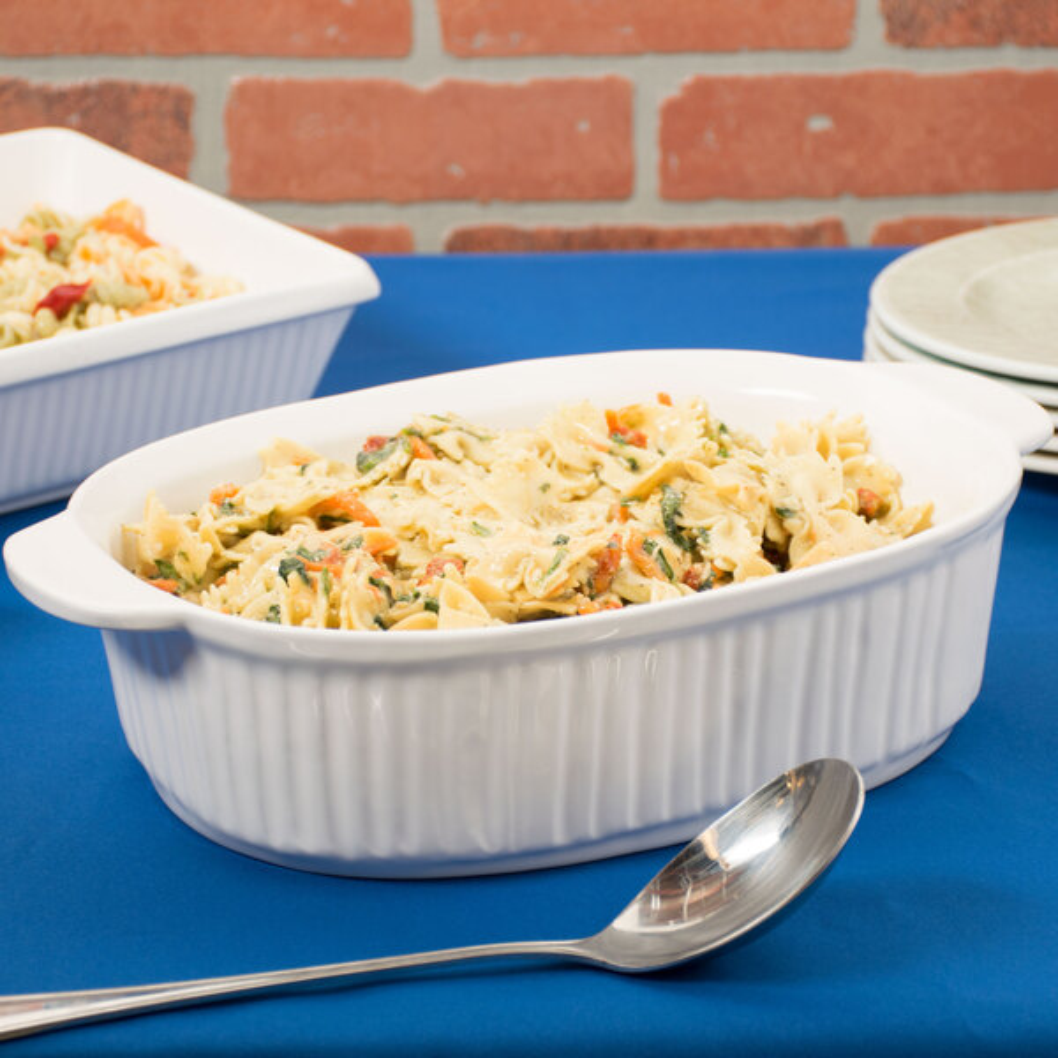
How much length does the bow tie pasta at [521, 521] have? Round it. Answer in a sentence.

It measures roughly 23 cm.

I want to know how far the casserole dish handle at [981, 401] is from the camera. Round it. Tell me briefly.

Depth: 81 cm.

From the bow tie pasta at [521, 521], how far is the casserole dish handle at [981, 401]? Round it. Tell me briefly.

Roughly 15 cm.

